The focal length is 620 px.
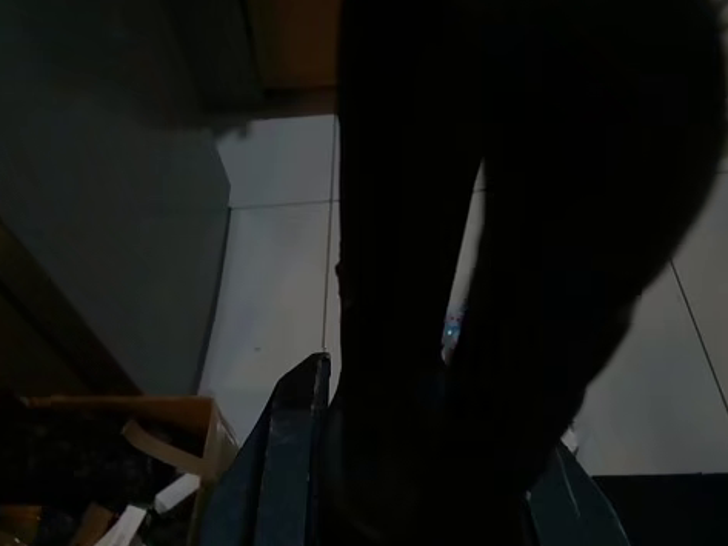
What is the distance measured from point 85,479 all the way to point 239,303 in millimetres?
430

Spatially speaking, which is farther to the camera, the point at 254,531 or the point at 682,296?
the point at 682,296

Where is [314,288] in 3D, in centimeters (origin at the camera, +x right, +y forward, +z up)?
(-8.6, 105.9, -2.7)

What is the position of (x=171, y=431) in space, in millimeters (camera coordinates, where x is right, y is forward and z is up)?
(-251, 787, -206)

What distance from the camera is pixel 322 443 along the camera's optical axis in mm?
76

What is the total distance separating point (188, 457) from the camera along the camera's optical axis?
0.763m

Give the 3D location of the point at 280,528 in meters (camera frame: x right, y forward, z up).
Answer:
(-0.009, 0.064, -0.027)

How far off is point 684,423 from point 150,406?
71.3cm

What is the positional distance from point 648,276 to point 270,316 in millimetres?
997

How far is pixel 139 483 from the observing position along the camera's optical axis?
27.75 inches

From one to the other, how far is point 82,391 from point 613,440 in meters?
0.704

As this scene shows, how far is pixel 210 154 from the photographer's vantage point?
3.454 feet

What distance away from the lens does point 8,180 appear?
1.737 feet

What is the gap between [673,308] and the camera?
0.955 m

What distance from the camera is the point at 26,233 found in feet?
1.805

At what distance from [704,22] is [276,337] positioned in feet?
3.218

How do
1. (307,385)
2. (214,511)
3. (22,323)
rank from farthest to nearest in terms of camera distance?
(22,323) → (307,385) → (214,511)

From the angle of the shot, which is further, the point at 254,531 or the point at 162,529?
the point at 162,529

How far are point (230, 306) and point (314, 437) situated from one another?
100.0 centimetres

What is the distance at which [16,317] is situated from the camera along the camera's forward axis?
0.629 meters

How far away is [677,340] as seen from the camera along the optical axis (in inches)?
36.26

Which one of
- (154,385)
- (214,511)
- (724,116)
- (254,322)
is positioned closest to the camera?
(724,116)

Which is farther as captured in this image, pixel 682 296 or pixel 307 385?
pixel 682 296
